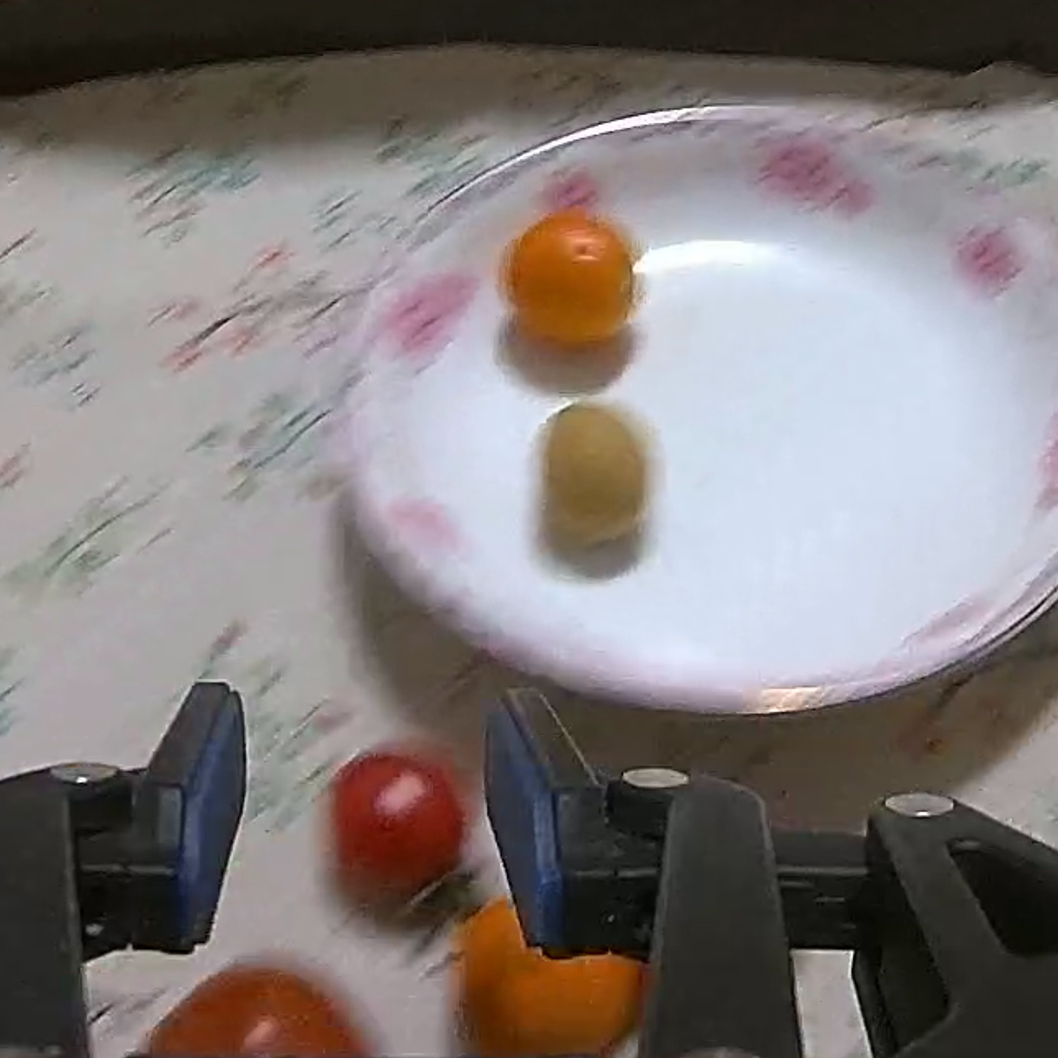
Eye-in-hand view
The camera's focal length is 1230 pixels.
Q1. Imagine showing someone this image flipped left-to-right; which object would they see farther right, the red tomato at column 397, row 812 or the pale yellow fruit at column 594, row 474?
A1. the red tomato

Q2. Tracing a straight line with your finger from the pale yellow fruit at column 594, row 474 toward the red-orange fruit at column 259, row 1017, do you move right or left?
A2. left

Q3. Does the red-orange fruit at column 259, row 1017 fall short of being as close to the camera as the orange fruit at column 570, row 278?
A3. no

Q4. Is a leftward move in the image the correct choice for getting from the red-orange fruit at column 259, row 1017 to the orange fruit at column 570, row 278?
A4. no

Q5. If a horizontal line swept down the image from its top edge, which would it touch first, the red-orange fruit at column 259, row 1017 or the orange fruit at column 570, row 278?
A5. the orange fruit

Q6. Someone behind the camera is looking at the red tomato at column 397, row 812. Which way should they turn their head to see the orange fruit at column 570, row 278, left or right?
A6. right

